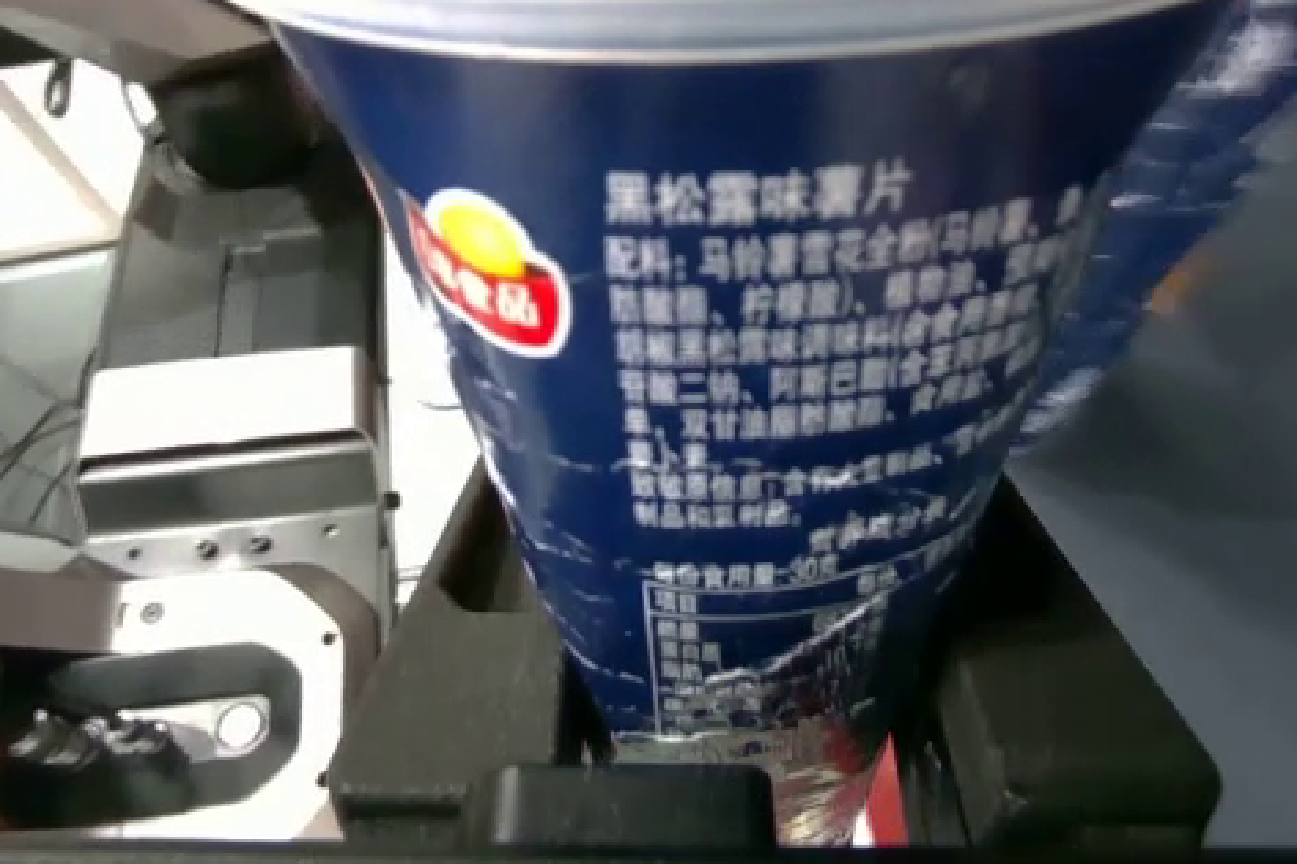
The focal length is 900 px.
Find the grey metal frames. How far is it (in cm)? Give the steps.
Position in the image: (220, 432)
Endpoints: (86, 388), (385, 388)
Size in the image = 385 - 86 = 299 px
True size ≈ 14.5 cm
Depth = focal length · true size / size in the image = 900 · 14.5 / 299 = 43.6 cm
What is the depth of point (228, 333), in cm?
47.1
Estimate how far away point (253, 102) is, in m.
0.48
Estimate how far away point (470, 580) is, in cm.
9.1
